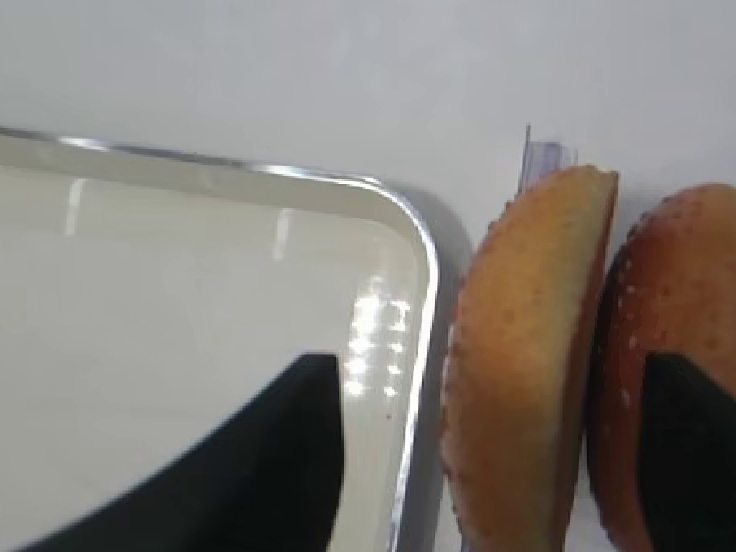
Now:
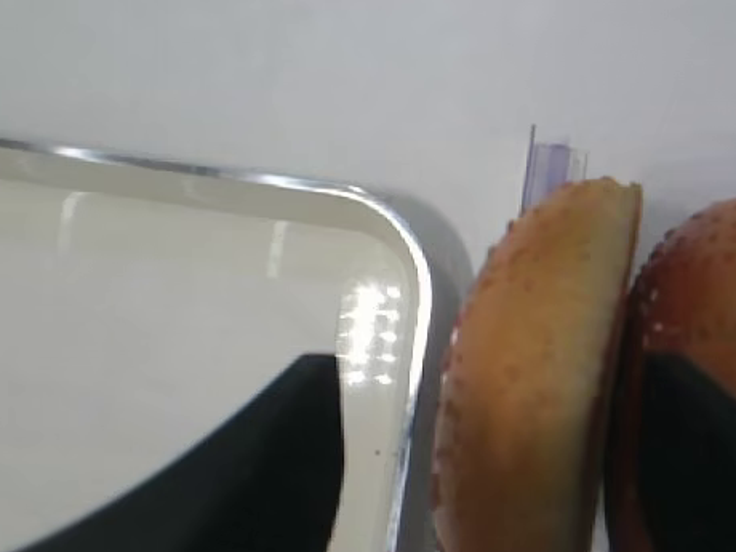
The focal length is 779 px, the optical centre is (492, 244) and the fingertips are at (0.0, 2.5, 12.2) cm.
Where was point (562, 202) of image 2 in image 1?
[551, 183]
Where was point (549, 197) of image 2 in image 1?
[540, 181]
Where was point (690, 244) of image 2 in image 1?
[659, 221]
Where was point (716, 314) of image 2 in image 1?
[676, 276]
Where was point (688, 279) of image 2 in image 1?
[656, 250]
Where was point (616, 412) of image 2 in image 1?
[595, 360]
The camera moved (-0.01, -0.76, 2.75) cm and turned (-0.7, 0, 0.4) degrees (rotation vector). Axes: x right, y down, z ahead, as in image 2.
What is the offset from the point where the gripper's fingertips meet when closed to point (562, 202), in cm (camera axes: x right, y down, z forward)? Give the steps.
In image 1: (551, 183)
Lens distortion: small
Corrected for the turn = (551, 183) rotated by (0.7, 0, -0.4) degrees = (551, 173)
Disparity in y = 173 − 202 = -29 px
Pixels from centre = 173 − 244 = -71 px
Depth = (focal length × move down − pixels from centre × move ahead) ÷ disparity = (779 × (-0.76) − (-71) × 2.75) ÷ (-29) = (-592.04 − (-195.25)) ÷ (-29) = -396.79 ÷ (-29) = 13.7 cm
Right of the camera = (x − centre x) × depth ÷ focal length = (562 − 492) × 13.7 ÷ 779 = 1.2 cm
Down from the camera = (y − centre y) × depth ÷ focal length = (202 − 244) × 13.7 ÷ 779 = -0.7 cm
From the fingertips = (right, down, depth) − fingertips = (1.2, -0.7, 13.7) − (0.0, 2.5, 12.2) = (1.2, -3.2, 1.5) cm
Between the fingers? no
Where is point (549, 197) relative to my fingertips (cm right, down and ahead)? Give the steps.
In image 1: (540, 181)
Lens distortion: small
Corrected for the turn = (540, 181) rotated by (0.7, 0, -0.4) degrees = (540, 171)
Disparity in y = 171 − 197 = -26 px
Pixels from centre = 171 − 244 = -73 px
Depth = (focal length × move down − pixels from centre × move ahead) ÷ disparity = (779 × (-0.76) − (-73) × 2.75) ÷ (-26) = (-592.04 − (-200.75)) ÷ (-26) = -391.29 ÷ (-26) = 15.0 cm
Right of the camera = (x − centre x) × depth ÷ focal length = (549 − 492) × 15.0 ÷ 779 = 1.1 cm
Down from the camera = (y − centre y) × depth ÷ focal length = (197 − 244) × 15.0 ÷ 779 = -0.9 cm
From the fingertips = (right, down, depth) − fingertips = (1.1, -0.9, 15.0) − (0.0, 2.5, 12.2) = (1.1, -3.4, 2.8) cm
Between the fingers? no
